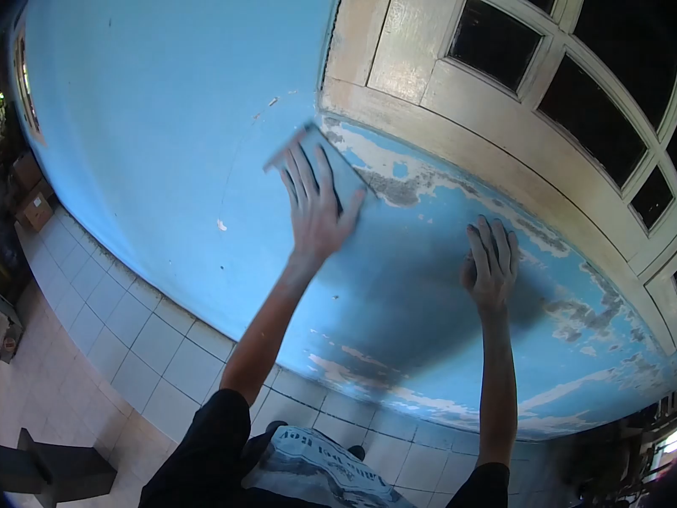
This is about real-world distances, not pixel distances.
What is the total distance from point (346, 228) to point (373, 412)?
137.5 cm

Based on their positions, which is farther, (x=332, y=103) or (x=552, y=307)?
(x=552, y=307)

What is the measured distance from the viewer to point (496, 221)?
0.291 m

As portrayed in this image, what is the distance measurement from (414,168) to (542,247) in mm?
216

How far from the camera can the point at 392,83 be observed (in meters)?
0.226

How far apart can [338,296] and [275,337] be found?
0.237m

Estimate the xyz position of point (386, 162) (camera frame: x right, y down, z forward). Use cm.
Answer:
(5.9, -11.1, 29.9)

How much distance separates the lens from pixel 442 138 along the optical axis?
25.2 centimetres

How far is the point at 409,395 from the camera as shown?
97.1 cm

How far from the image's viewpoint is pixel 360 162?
1.030 ft

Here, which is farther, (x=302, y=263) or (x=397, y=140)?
(x=302, y=263)

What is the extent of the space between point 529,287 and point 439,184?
24.0 centimetres

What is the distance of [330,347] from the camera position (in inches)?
32.99

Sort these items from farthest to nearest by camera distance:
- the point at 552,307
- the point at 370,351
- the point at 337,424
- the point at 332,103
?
the point at 337,424 > the point at 370,351 > the point at 552,307 > the point at 332,103

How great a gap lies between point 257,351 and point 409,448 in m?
1.421

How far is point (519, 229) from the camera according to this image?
0.285 meters

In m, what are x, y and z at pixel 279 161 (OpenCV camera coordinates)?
(-0.083, -0.131, 0.348)

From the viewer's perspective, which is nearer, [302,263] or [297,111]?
[297,111]

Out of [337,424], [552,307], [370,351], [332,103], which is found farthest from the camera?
[337,424]

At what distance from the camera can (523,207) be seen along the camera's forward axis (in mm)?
262

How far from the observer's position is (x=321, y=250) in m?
0.364

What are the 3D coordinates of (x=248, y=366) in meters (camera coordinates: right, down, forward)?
(-0.128, 0.161, 0.333)

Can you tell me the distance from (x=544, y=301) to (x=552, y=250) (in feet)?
0.401
